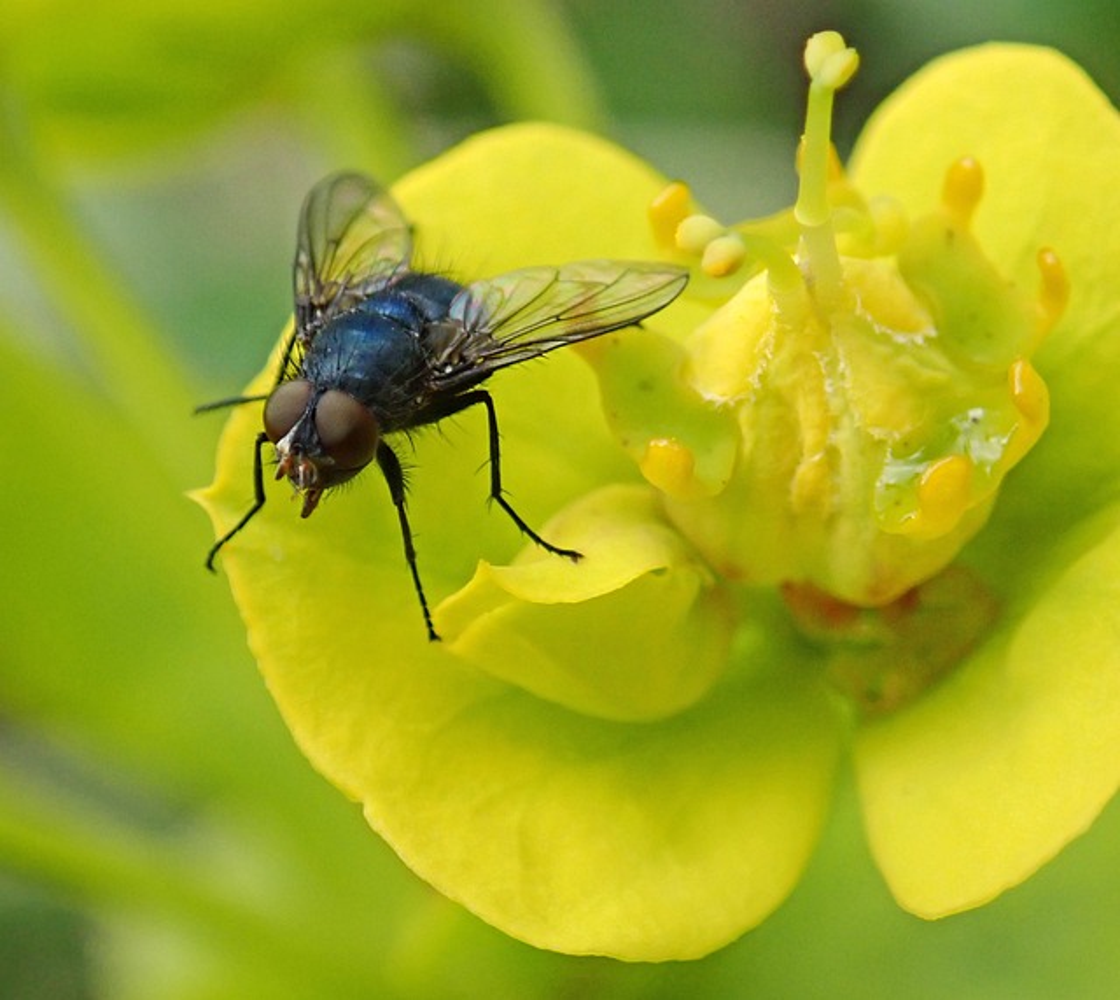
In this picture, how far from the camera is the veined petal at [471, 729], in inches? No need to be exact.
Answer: 2
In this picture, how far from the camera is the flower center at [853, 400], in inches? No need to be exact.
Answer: 2
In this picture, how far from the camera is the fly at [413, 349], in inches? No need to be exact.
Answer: 2
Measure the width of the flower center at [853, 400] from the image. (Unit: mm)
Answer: 7
